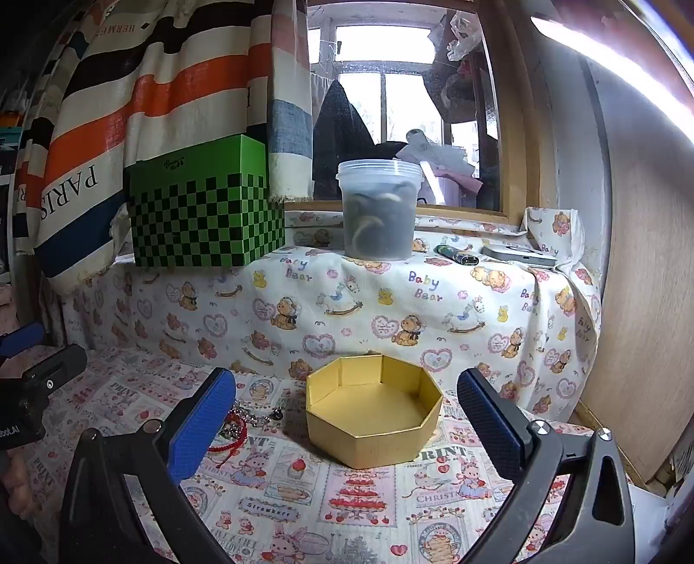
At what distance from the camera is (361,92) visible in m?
0.451

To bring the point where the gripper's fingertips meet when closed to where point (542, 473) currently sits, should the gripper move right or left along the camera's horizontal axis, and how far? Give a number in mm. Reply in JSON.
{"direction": "right", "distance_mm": 48}

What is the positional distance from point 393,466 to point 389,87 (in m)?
0.625

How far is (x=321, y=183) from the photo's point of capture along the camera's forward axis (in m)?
0.508

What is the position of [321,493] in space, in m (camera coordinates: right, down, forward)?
(-0.019, 0.146, 0.153)

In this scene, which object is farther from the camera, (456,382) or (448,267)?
(456,382)

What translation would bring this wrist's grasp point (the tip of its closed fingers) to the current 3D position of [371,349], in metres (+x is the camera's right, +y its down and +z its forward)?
(0.025, 0.025, 0.152)

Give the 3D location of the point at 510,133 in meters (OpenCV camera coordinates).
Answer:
(0.276, -0.268, 0.327)

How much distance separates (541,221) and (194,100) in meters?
0.539

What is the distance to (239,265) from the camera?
24.7cm

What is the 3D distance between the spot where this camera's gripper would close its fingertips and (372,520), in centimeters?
11.8

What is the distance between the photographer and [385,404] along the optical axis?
25.6cm

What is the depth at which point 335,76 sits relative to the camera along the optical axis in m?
0.452

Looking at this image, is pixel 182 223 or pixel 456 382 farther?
pixel 456 382

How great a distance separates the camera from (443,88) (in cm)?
39.8

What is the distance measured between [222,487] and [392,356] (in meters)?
0.212

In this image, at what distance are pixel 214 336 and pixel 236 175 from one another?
19.4cm

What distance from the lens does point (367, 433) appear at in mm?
214

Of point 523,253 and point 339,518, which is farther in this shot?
point 523,253

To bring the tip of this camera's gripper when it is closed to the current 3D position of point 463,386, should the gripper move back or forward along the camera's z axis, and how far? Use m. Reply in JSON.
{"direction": "back", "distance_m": 0.033}

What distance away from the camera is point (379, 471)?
0.174 metres

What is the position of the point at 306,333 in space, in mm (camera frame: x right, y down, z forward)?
(-44, 44, 281)

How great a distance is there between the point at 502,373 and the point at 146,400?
1.357ft

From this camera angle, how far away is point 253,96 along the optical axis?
0.285m

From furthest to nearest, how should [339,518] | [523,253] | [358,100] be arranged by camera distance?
[358,100]
[523,253]
[339,518]

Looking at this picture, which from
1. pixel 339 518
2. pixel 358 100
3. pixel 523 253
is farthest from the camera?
pixel 358 100

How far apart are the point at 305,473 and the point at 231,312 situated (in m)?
0.195
